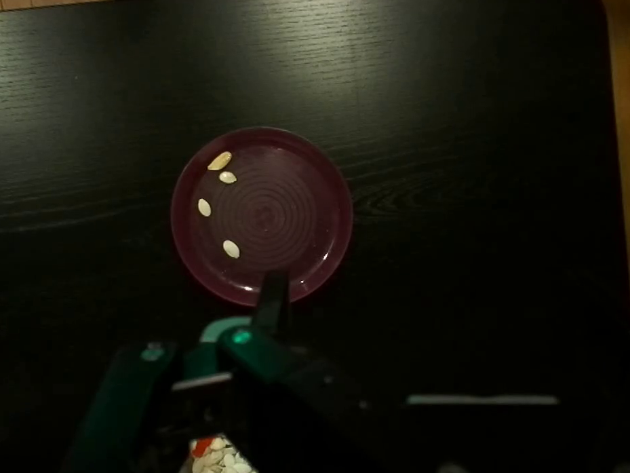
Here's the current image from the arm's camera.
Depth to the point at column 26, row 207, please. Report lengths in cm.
~50.9 cm.

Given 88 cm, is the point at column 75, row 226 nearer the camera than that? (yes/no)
Yes.

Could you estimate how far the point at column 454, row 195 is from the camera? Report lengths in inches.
~22.1 in.

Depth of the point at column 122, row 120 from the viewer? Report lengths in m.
~0.513 m.

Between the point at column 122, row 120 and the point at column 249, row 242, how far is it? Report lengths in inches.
~7.0 in.

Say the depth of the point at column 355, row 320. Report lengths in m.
~0.561 m.

